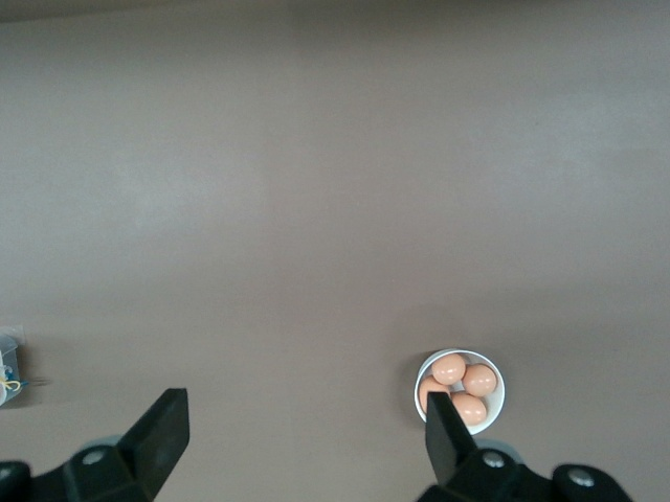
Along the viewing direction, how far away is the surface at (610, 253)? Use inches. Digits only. 21.7
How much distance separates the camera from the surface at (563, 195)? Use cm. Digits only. 54.6
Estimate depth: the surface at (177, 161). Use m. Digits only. 0.558
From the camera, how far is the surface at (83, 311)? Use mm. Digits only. 580
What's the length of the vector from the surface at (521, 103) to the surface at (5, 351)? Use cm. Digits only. 79.5
